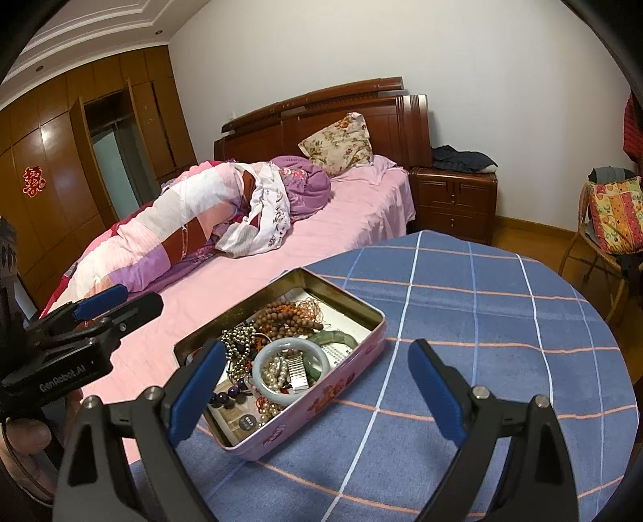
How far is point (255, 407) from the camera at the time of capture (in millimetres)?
220

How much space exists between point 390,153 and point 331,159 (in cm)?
38.6

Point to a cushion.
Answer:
[611,217]

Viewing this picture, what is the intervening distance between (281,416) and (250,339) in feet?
0.377

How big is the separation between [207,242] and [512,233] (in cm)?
187.3

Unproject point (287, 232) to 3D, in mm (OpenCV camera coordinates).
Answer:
(-99, -158, 910)

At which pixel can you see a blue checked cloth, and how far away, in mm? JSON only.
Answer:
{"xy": [482, 321], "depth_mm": 238}

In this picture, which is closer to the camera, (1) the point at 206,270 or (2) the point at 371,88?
(1) the point at 206,270

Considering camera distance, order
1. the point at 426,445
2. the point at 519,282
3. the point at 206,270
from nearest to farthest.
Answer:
1. the point at 426,445
2. the point at 519,282
3. the point at 206,270

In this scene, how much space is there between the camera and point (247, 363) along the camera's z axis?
0.249 metres

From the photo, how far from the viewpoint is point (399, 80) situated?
113.7 cm

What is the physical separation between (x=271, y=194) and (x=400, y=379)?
33.43 inches

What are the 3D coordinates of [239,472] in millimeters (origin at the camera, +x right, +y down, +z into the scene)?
(-68, 180, 164)

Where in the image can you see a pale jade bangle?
(261,381)

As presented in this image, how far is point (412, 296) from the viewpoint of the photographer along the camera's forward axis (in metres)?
0.300

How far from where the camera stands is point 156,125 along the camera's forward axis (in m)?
1.993

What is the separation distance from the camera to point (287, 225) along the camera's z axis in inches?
34.71

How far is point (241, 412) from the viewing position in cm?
21.6

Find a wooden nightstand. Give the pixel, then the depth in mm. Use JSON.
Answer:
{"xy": [458, 200], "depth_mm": 1186}

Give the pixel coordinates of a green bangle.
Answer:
(337, 337)

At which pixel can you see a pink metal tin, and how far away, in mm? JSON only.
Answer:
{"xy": [321, 393], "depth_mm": 198}

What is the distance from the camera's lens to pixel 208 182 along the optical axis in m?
0.777
